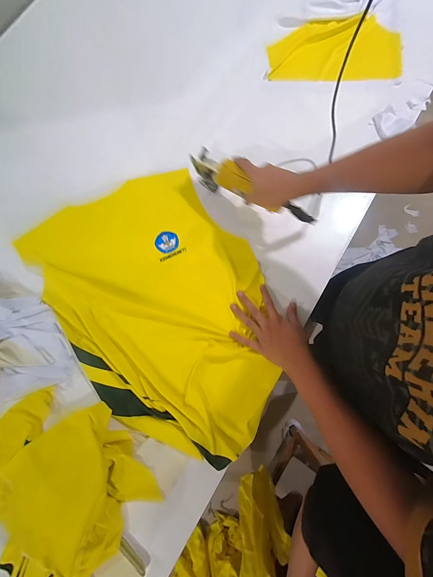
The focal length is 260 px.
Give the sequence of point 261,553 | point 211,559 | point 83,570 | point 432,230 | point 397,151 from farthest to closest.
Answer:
point 432,230, point 211,559, point 261,553, point 83,570, point 397,151

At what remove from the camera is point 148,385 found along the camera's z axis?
570mm

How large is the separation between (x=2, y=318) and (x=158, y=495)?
0.517 meters

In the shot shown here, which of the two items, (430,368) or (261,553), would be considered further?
(261,553)

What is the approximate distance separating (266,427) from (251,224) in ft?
3.693

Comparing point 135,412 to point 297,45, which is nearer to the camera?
point 135,412

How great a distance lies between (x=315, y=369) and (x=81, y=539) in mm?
527

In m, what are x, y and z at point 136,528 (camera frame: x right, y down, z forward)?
(-0.166, 0.498, 0.527)

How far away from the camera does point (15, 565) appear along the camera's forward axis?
1.661 ft

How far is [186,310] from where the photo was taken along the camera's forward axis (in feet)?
2.017

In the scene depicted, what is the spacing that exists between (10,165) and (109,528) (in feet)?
3.044

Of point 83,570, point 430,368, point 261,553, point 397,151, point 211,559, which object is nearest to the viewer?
point 430,368

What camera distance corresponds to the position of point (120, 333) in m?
0.601

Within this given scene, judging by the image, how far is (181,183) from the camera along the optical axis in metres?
0.678

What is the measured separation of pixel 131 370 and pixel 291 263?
452 millimetres

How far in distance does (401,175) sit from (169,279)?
486 millimetres

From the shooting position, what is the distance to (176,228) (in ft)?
2.173

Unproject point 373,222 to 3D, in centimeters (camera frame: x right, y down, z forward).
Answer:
(91.0, -38.0, 150.9)

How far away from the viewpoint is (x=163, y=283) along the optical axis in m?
0.635

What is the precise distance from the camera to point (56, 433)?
49.7 centimetres

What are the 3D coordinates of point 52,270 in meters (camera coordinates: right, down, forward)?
(-0.404, -0.042, 0.635)

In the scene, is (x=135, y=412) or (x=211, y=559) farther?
(x=211, y=559)

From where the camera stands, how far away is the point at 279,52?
74.1cm
